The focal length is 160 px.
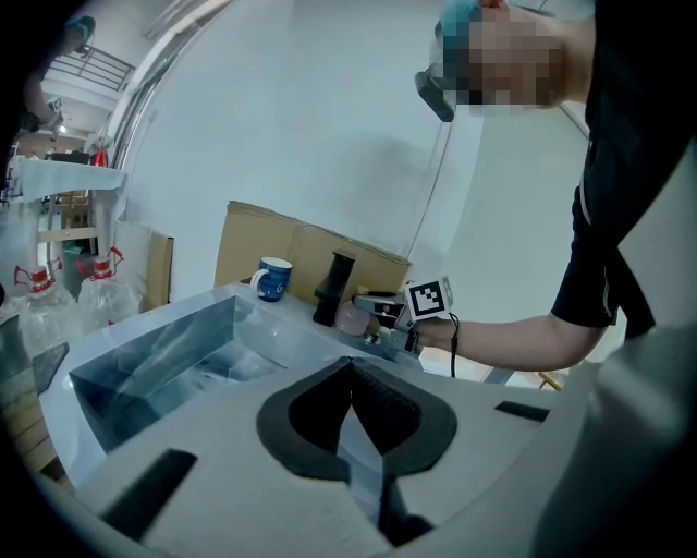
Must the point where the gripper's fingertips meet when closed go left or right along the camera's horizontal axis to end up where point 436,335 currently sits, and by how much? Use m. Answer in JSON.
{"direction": "right", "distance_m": 0.164}

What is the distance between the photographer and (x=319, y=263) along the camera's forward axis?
449mm

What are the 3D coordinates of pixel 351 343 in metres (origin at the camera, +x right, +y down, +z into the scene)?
(0.005, 0.145, 0.340)

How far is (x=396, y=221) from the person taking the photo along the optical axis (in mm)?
426

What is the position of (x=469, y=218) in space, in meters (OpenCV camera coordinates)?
(0.509, -0.246, 0.579)

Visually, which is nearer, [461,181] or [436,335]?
[436,335]

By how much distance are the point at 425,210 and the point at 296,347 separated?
47.3 centimetres

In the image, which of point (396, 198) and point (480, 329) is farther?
point (396, 198)

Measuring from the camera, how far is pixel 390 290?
433mm

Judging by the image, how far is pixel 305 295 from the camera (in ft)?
1.524

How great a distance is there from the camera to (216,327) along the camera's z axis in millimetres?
292

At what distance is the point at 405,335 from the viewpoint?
1.008 feet

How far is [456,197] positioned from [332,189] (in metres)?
0.349

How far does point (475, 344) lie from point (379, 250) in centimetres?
31.0

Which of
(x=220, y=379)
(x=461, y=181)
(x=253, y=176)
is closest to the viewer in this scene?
(x=220, y=379)

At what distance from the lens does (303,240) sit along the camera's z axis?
0.447 m

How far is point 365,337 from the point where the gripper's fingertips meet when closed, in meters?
0.289

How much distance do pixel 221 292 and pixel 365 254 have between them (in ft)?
1.193

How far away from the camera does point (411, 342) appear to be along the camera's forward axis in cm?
30.6

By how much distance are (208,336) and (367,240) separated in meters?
0.447

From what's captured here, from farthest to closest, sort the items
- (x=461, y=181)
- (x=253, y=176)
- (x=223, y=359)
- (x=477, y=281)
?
(x=477, y=281), (x=253, y=176), (x=461, y=181), (x=223, y=359)

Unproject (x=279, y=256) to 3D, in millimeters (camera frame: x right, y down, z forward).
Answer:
(-205, -60, 462)

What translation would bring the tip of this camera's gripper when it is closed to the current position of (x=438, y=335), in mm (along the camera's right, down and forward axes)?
(168, 62, 181)

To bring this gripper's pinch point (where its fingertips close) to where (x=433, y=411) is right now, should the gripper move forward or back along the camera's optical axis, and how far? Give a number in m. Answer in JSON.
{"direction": "back", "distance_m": 0.061}

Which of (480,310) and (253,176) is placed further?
(480,310)

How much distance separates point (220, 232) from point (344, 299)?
50.5 cm

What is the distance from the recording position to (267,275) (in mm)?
335
